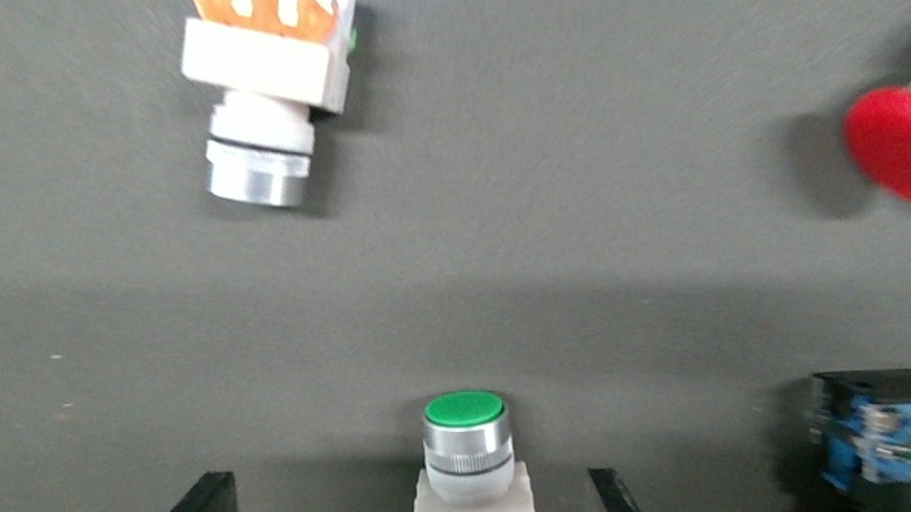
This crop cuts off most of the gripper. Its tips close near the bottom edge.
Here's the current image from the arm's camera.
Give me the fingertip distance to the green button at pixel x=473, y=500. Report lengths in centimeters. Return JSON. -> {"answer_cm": 2.1}
